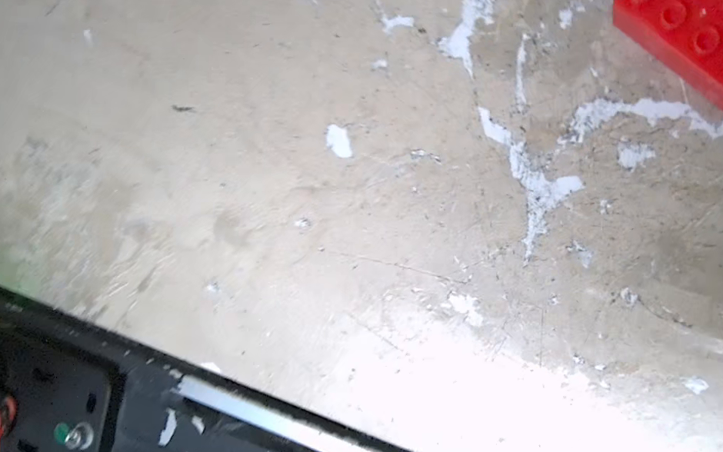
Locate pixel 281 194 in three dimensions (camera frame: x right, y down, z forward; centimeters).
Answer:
(-3.7, -1.3, 28.8)

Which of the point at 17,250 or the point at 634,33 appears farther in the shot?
the point at 17,250

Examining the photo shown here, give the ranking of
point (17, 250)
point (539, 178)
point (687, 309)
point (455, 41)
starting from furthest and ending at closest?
point (17, 250)
point (455, 41)
point (539, 178)
point (687, 309)

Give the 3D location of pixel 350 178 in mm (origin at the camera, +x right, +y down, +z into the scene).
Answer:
(-3, -21, 271)

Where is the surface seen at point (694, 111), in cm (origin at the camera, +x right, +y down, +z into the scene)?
(14.0, -4.7, 20.0)

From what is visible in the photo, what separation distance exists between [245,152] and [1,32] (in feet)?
0.584

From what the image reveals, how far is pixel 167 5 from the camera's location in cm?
32.6

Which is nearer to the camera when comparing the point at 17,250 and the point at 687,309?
the point at 687,309

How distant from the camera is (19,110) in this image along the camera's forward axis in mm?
369

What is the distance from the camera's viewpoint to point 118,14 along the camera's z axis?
34.0cm

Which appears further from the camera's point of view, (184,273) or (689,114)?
(184,273)

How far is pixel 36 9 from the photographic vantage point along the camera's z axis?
14.46 inches

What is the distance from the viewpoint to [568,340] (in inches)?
8.50

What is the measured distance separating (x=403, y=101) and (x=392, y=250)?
0.219ft

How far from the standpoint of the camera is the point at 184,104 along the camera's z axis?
1.041ft

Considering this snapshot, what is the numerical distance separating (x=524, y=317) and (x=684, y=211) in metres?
0.082

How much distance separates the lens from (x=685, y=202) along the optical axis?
0.651 feet

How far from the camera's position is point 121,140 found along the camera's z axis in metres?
0.335

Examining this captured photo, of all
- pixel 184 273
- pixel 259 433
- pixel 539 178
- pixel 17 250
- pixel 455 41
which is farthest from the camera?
pixel 17 250

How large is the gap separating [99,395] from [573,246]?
0.865 ft

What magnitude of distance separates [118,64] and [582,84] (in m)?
0.253

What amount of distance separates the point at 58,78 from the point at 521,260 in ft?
0.931

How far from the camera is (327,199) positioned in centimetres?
27.6
